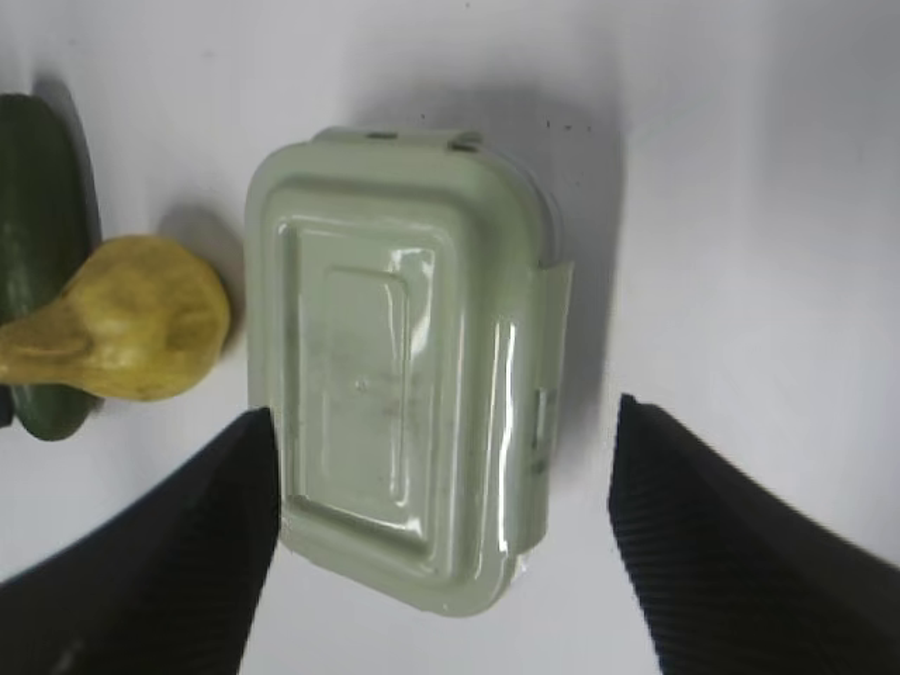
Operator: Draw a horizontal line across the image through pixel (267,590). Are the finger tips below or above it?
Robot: above
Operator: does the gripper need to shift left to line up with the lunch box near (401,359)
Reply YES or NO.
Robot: YES
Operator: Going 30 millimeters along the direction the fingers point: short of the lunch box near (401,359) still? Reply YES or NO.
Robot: YES
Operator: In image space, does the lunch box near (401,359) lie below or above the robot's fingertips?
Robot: above
